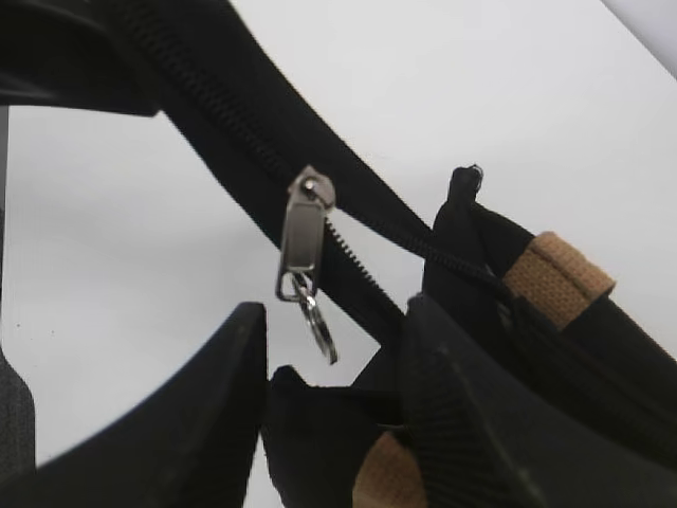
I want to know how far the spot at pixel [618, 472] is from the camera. 6.0 cm
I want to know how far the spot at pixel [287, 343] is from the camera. 35.4 cm
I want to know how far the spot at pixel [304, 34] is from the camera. 49.6 cm
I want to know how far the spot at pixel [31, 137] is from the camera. 46.2 cm
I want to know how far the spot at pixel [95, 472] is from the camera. 6.1 cm
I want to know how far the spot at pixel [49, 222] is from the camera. 41.7 cm
